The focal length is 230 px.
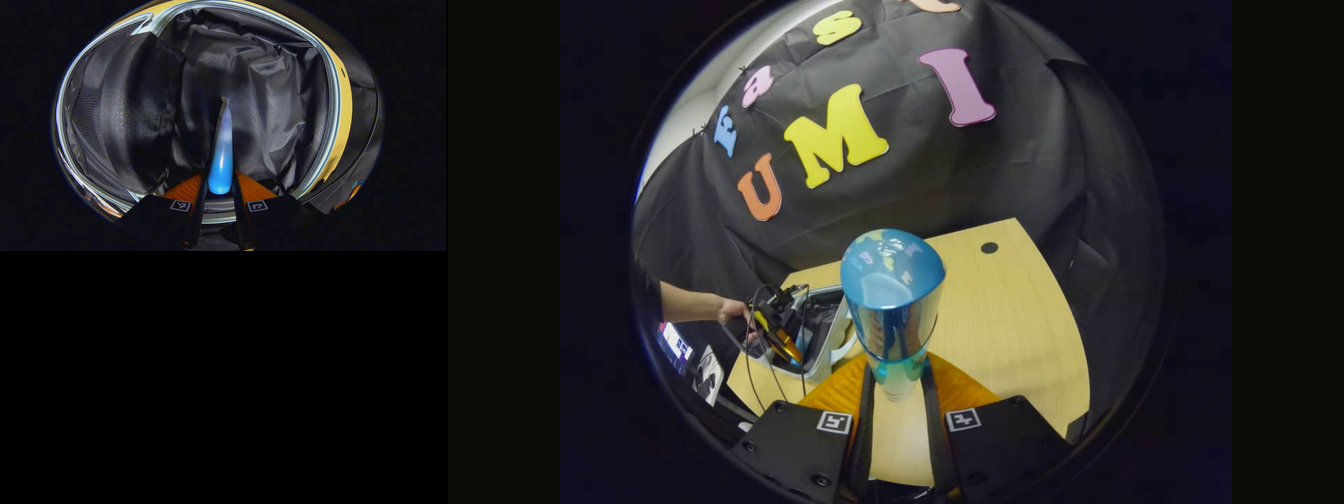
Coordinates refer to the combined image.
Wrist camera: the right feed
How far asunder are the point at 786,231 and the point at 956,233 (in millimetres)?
754

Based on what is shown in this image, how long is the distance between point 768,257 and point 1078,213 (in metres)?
1.53

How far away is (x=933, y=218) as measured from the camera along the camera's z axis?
2.477 feet

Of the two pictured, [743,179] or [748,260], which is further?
[748,260]

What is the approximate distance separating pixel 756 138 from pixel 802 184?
1.205ft

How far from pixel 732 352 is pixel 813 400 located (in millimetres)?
1345

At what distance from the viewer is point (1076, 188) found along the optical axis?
0.59 meters

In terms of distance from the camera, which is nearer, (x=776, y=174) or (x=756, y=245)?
(x=776, y=174)

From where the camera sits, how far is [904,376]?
0.338ft

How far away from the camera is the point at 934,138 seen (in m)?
0.56

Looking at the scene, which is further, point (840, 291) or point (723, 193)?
point (723, 193)

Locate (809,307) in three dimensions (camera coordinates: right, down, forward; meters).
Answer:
(-0.291, 0.194, 0.674)

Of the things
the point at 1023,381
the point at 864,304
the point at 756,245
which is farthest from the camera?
the point at 756,245

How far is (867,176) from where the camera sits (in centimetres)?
68.3

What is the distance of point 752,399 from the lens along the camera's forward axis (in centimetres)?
43.3

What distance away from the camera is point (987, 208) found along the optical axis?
69.8 cm

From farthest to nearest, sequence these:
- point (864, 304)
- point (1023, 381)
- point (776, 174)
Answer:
point (776, 174) → point (1023, 381) → point (864, 304)

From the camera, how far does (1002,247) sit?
24.04 inches

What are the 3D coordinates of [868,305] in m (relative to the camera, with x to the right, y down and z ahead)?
(-0.009, 0.017, 0.065)

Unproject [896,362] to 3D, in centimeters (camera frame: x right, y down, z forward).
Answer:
(0.0, 5.4, 8.9)

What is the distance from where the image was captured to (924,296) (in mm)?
66

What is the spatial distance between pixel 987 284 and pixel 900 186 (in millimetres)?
436

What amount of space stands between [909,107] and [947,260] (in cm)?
54.7
